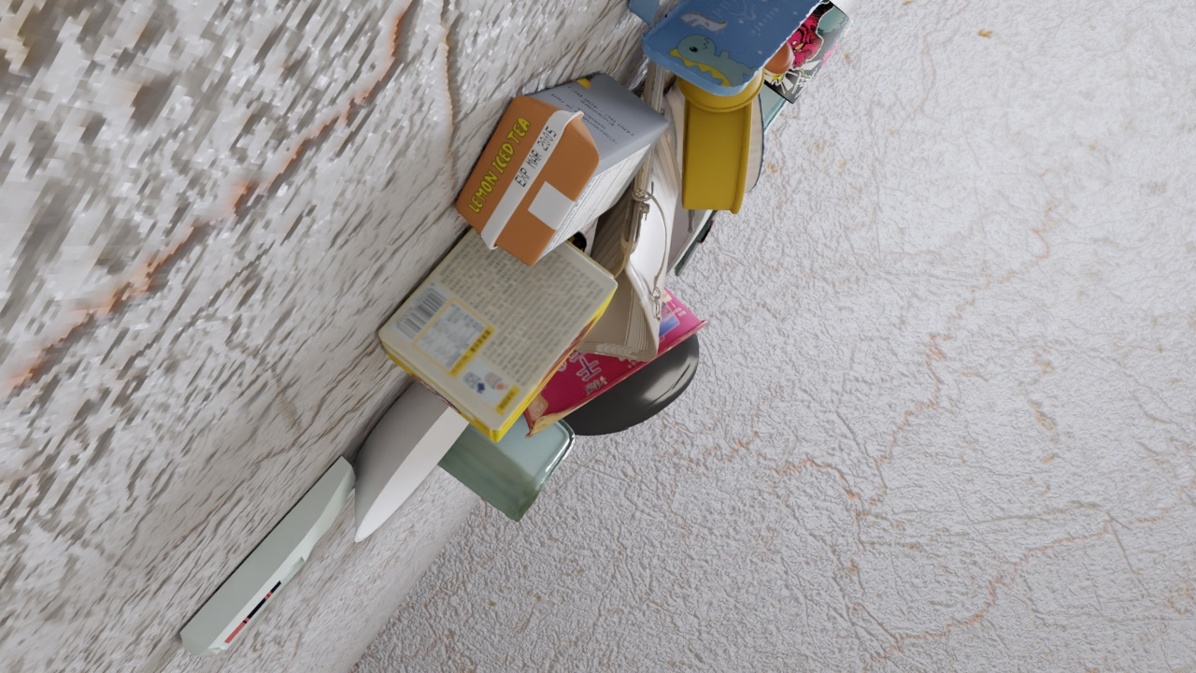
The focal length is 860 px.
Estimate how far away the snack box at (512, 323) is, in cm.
47.6
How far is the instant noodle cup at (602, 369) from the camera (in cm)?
71.0
